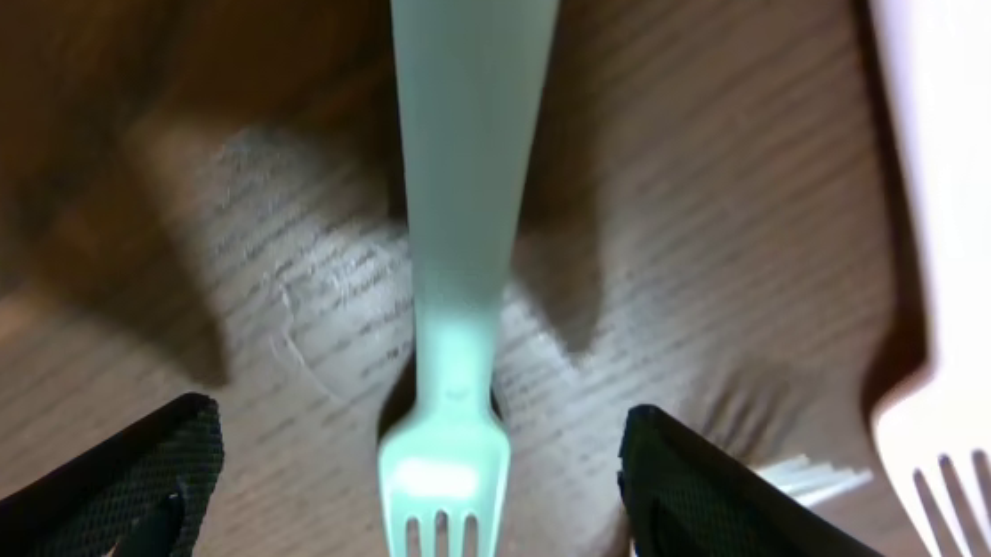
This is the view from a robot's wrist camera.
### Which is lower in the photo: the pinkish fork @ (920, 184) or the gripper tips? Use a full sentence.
The gripper tips are lower in the photo.

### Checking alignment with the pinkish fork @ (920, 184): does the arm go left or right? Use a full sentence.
Horizontally, the pinkish fork @ (920, 184) is offset from the gripper to the right.

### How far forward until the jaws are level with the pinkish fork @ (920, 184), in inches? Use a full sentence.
The remaining forward travel before the fingers are even with the pinkish fork @ (920, 184) is 0.6 in.

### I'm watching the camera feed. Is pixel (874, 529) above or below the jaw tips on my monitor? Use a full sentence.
Pixel (874, 529) appears below the jaw tips in the image.

